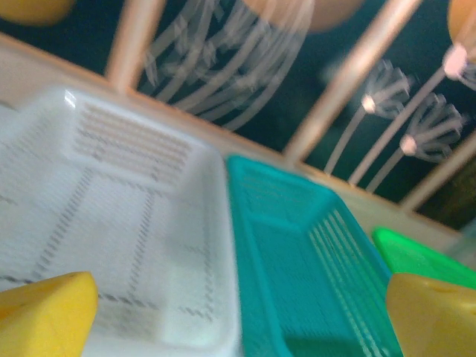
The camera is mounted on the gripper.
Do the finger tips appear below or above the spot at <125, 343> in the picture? Above.
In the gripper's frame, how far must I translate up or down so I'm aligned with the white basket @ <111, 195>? Down by 14.1cm.
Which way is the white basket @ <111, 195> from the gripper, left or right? Left.
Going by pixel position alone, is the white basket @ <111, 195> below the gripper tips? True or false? False.
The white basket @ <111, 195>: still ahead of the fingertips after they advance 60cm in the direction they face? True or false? False.
